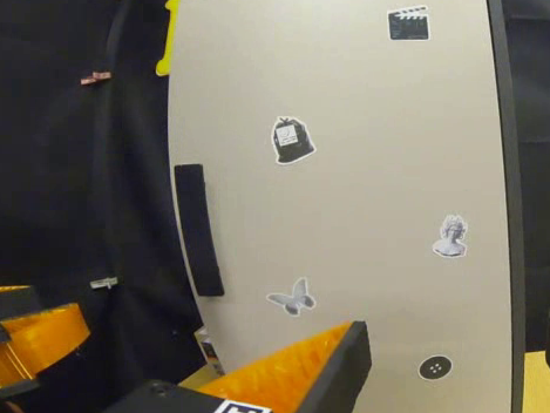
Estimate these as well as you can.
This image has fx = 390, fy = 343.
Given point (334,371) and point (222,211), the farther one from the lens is point (222,211).
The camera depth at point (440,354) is 391 millimeters.
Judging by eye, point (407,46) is 342 millimeters from the camera.
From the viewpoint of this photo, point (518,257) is 360 millimeters away.
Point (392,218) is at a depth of 369 millimeters.
